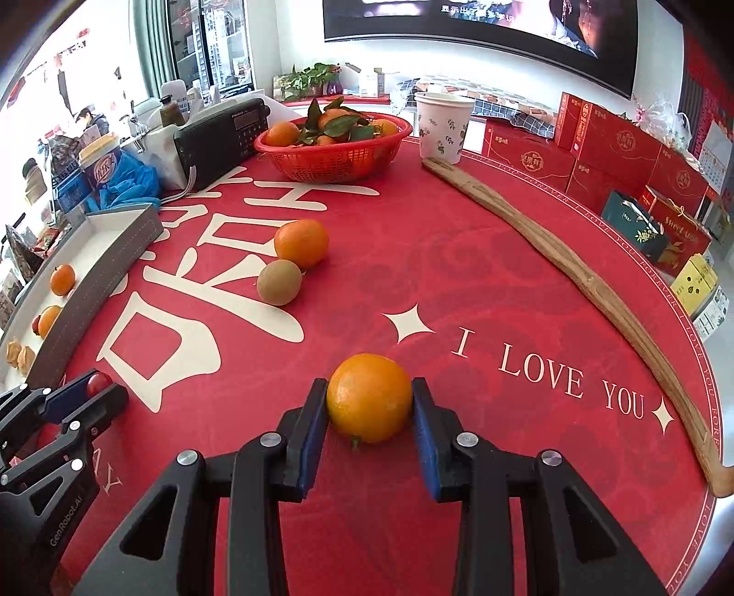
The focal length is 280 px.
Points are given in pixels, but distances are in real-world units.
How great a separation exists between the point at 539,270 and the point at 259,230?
222mm

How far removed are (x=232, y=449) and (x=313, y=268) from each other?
12.1 cm

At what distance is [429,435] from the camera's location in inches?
3.07

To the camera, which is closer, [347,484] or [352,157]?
[347,484]

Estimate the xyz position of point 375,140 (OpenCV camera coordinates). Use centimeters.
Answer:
(0.5, -15.0, 21.1)

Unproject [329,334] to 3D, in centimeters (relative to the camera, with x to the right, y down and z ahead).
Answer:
(-2.1, 1.1, 15.0)

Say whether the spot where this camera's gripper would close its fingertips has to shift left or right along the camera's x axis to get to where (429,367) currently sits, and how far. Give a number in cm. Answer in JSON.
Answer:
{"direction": "right", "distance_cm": 2.8}

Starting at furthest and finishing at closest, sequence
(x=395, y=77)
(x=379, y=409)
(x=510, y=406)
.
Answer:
(x=395, y=77), (x=510, y=406), (x=379, y=409)

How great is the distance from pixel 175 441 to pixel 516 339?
7.58 inches

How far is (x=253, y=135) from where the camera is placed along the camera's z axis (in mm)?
324

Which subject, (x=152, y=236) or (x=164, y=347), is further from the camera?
(x=152, y=236)

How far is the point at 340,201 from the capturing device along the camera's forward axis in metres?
0.239

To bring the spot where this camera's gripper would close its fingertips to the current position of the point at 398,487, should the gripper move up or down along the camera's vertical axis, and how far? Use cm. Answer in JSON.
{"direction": "down", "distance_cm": 3.5}

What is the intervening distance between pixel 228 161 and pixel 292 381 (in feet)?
1.078

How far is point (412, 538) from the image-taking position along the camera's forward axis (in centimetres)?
8.6

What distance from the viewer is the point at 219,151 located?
11.03 inches

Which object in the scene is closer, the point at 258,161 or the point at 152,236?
the point at 152,236

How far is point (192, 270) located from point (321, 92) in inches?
74.31

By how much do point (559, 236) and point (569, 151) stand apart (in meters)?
1.231

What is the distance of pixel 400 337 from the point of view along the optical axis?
0.148 metres

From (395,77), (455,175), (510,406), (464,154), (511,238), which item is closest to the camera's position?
(510,406)

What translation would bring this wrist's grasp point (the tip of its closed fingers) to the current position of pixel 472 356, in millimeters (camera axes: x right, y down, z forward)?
(52, -14, 10)

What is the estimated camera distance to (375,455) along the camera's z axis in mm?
110

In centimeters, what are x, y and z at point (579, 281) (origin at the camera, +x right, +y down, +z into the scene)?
(15.3, -2.3, 16.5)

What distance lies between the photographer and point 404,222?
215 millimetres

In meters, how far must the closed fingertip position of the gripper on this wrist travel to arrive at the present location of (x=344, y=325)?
0.041

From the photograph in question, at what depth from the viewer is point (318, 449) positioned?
88 mm
